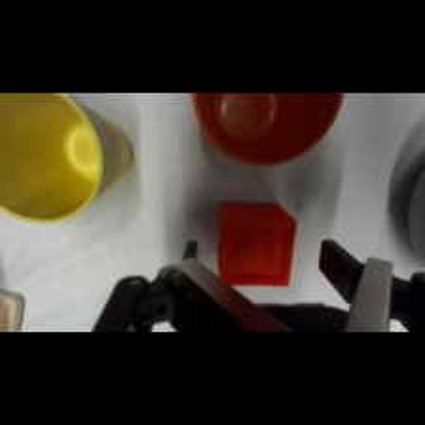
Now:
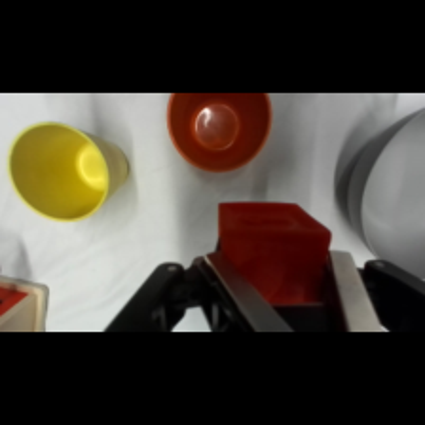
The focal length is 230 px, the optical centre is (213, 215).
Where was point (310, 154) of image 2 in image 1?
[363, 152]
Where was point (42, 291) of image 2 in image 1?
[16, 302]
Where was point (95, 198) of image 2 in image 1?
[85, 191]
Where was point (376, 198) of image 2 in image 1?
out of view
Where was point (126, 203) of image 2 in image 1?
[125, 201]
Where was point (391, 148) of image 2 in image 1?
out of view
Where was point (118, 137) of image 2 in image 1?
[121, 115]
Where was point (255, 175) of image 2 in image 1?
[290, 175]
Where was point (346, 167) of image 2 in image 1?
[406, 172]
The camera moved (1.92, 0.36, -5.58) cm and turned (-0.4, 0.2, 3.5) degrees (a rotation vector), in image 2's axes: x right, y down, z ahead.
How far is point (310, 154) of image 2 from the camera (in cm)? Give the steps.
Same point in image 1: (363, 152)
Lens distortion: small
With the camera's turn undone = (363, 152) rotated by (0.4, -0.2, -3.5) degrees = (358, 141)
Shift in x = 358 - 310 = 48 px
Pixels from centre = 358 - 213 = 145 px
Depth = (focal length × move right - pixels from centre × move ahead) / shift = (230 × 1.92 - 145 × (-5.58)) / 48 = (441.6 - (-809.1)) / 48 = 1250.7 / 48 = 26.1 cm
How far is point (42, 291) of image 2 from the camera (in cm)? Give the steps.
Same point in image 1: (16, 302)
Lens distortion: small
With the camera's turn undone = (16, 302) rotated by (0.4, -0.2, -3.5) degrees = (21, 312)
Shift in x = 21 - 42 = -21 px
Pixels from centre = 21 - 213 = -192 px
Depth = (focal length × move right - pixels from centre × move ahead) / shift = (230 × 1.92 - (-192) × (-5.58)) / (-21) = (441.6 - 1071.36) / (-21) = -629.76 / (-21) = 30.0 cm
